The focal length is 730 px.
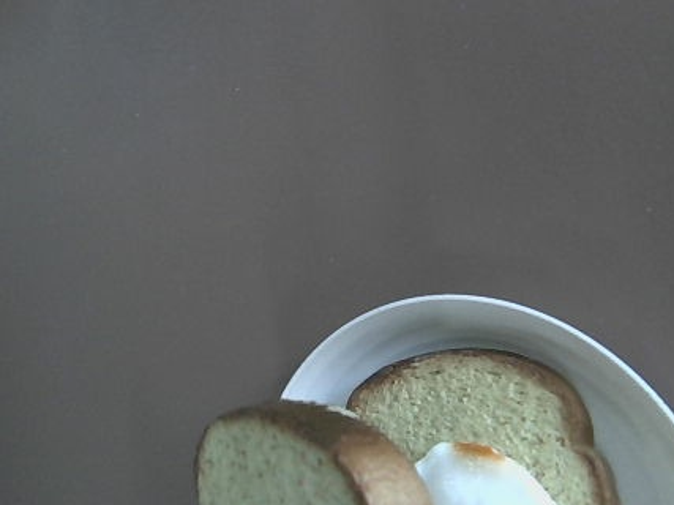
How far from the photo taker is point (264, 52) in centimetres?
38.0

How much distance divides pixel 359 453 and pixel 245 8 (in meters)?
0.293

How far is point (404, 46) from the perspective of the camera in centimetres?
33.4

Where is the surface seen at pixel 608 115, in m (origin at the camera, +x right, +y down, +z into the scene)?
(0.105, -0.053, 0.283)

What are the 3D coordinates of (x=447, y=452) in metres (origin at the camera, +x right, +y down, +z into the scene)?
(0.044, 0.080, 0.290)

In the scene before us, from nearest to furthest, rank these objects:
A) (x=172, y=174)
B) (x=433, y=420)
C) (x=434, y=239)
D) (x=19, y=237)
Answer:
(x=433, y=420), (x=434, y=239), (x=172, y=174), (x=19, y=237)

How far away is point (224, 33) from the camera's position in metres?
0.396

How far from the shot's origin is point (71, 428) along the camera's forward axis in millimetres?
460

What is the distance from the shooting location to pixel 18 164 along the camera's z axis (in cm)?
49.7

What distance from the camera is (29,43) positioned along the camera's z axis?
49.3 centimetres

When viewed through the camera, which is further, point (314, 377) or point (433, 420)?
point (314, 377)

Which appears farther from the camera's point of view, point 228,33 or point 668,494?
point 228,33

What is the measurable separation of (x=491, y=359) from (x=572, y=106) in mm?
106

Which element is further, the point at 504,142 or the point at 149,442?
the point at 149,442

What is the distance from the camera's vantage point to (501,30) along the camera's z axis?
30.9 cm

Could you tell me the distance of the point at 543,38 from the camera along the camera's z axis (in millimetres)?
298

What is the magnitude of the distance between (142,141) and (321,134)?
128 mm

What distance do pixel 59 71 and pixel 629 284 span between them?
0.375 metres

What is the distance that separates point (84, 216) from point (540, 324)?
0.994ft

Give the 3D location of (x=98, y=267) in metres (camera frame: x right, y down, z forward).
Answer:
(-0.146, 0.009, 0.449)

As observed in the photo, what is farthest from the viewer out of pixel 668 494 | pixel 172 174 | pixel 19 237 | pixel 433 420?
pixel 19 237

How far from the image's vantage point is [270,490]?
17.3 centimetres

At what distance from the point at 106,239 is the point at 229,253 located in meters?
0.100
